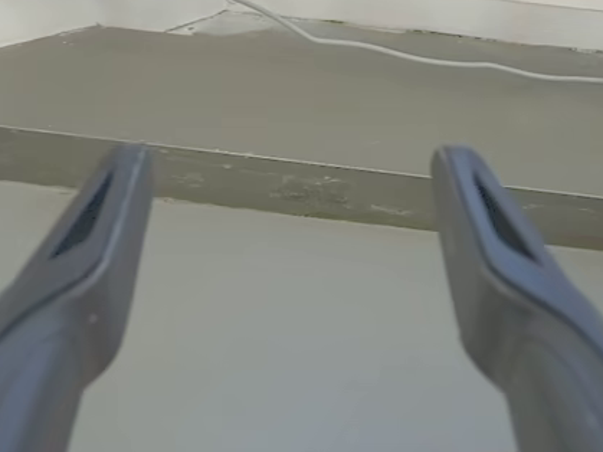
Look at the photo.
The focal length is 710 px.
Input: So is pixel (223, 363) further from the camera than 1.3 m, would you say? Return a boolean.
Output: false
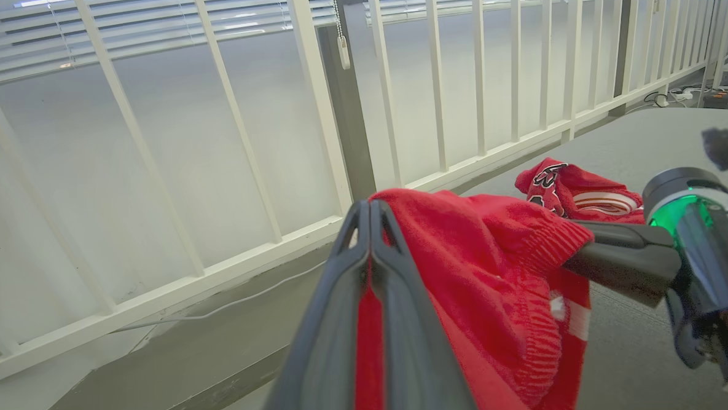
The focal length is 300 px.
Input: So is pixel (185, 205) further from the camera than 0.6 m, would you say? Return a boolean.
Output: true
